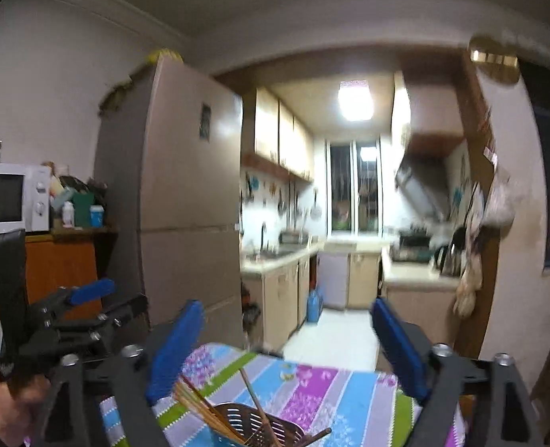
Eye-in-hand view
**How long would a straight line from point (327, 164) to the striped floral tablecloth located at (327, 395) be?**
approximately 3.18 m

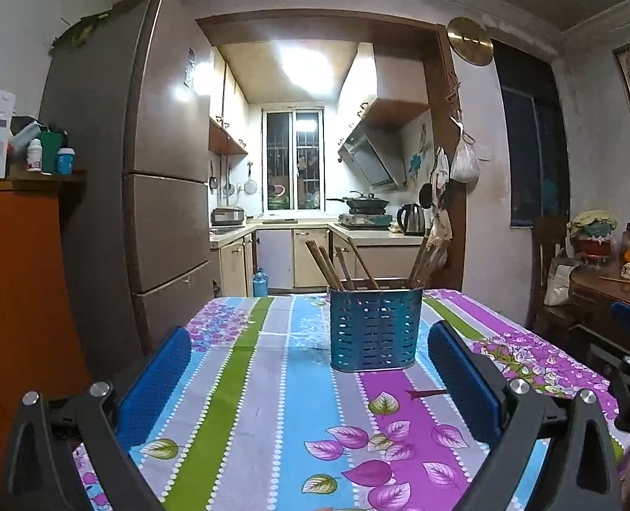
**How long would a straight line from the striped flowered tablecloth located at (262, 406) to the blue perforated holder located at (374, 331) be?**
approximately 0.20 m

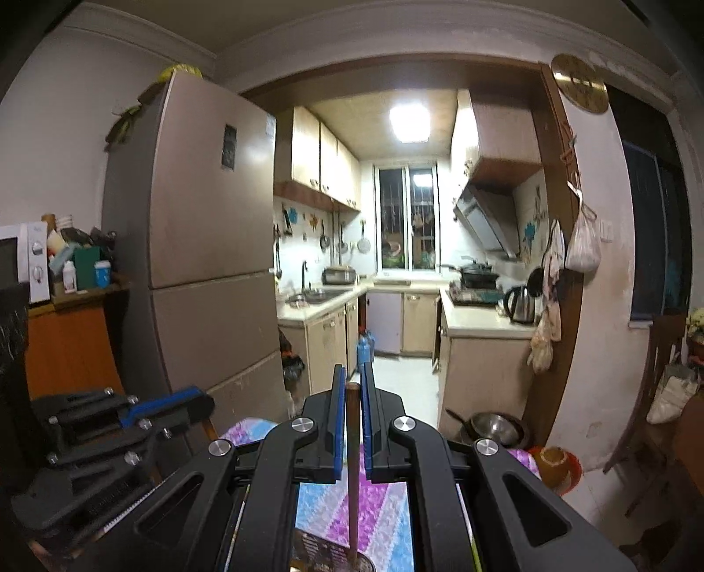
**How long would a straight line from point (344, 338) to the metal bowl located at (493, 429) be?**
approximately 1.37 m

